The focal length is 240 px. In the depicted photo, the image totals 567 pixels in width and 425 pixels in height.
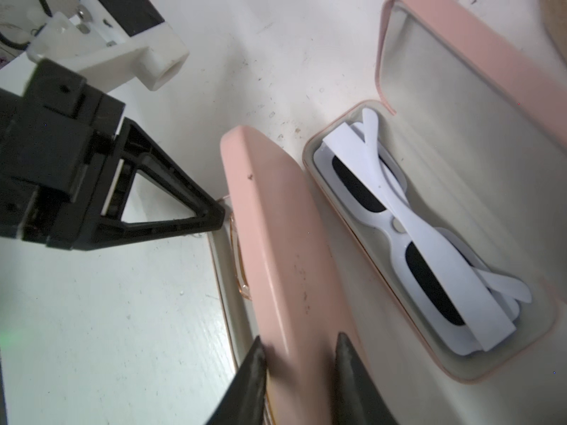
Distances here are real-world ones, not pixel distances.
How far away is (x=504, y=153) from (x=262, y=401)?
0.460 feet

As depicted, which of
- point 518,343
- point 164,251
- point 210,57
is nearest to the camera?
point 518,343

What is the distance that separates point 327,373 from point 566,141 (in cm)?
11.3

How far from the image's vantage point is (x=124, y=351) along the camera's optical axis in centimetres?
18.2

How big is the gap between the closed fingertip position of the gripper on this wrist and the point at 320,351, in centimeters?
1.3

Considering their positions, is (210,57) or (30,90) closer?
(30,90)

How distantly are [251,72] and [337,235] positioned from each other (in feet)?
0.527

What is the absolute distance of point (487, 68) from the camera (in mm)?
90

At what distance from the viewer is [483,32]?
0.092m

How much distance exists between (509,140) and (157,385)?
24.4 cm

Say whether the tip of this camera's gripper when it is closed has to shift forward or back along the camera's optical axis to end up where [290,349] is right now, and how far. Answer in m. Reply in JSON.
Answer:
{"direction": "back", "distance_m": 0.021}

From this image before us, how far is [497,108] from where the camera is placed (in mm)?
95

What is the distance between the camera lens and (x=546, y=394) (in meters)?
0.119

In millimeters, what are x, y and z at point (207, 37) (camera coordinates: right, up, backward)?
(-76, 165, -244)

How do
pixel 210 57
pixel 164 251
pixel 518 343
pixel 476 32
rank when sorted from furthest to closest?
1. pixel 210 57
2. pixel 164 251
3. pixel 518 343
4. pixel 476 32

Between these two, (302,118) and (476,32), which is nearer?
(476,32)

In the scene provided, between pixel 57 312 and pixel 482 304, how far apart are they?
31.1cm

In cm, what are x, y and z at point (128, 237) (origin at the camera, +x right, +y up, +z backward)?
(-8.2, -1.2, -13.2)

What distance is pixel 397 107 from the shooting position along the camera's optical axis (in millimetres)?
159

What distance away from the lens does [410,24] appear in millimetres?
110

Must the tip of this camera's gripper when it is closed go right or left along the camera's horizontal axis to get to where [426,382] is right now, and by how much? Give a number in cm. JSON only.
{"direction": "right", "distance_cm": 7.7}

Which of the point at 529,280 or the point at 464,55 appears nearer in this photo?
the point at 464,55

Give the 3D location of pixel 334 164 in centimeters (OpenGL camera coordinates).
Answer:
(3.7, 3.2, -16.9)

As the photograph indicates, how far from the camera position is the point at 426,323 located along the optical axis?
0.138 meters

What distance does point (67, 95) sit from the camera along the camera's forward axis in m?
0.112

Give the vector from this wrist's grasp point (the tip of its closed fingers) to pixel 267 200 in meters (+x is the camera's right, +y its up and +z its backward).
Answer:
(-0.012, 0.055, -0.002)

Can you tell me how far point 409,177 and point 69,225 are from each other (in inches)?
7.42
